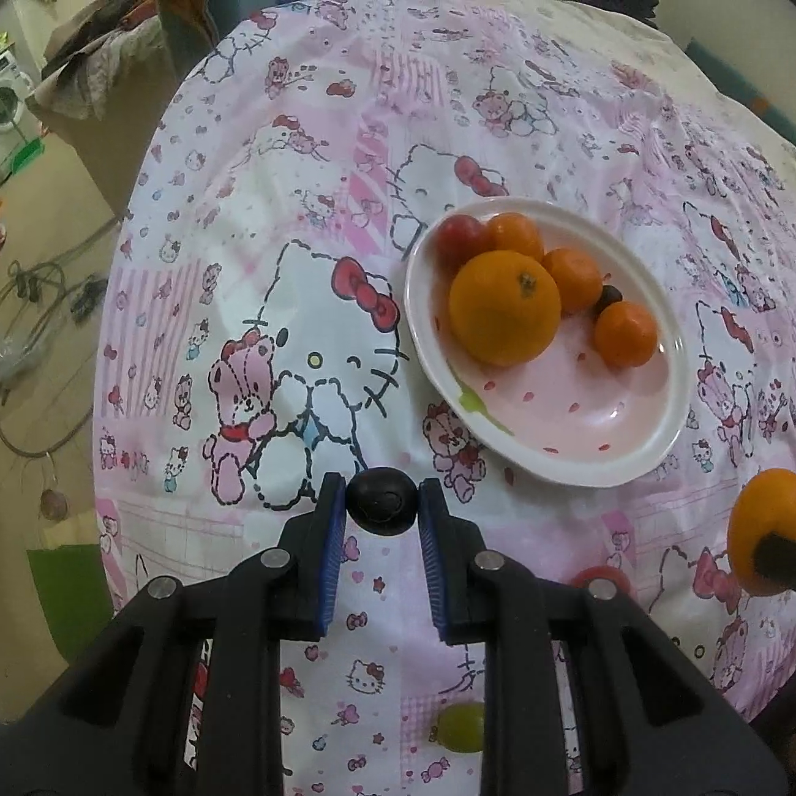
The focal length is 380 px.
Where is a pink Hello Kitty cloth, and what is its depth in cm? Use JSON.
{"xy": [286, 307], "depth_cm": 18.1}
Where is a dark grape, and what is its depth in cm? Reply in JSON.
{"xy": [609, 297], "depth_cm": 21.2}
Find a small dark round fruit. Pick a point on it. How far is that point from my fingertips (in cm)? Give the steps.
Where the fingertips would meet: at (379, 491), depth ≈ 13.1 cm
Small dark round fruit: at (382, 501), depth ≈ 11.4 cm
Forward = object depth − fingertip depth = 11.4 − 13.1 = -1.7 cm
Right of the fingertips ≈ 0.1 cm
Down from the fingertips ≈ -0.1 cm
Distance = √(forward² + right² + down²) = √((-1.7)² + 0.1² + (-0.1)²) = 1.7 cm
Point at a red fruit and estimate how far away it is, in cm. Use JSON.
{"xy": [602, 579], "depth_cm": 6.4}
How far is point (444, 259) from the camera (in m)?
0.20
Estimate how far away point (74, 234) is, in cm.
84.9
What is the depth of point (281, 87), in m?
0.25
